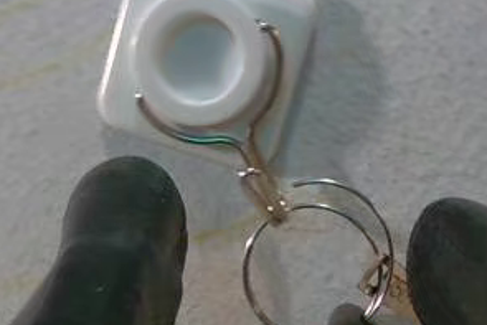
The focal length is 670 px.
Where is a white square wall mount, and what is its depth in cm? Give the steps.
Position in the image: (190, 51)
Opposite edges: (114, 32), (297, 83)
Span in the image = √((297 − 114)² + (83 − 32)²) = 190 px
Actual span ≈ 4.3 cm
Distance = focal length × actual span ÷ span in the image = 670 × 4.3 ÷ 190 = 15.2 cm
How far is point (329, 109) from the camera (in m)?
0.15
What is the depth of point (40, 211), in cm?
16.6
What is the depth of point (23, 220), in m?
0.17
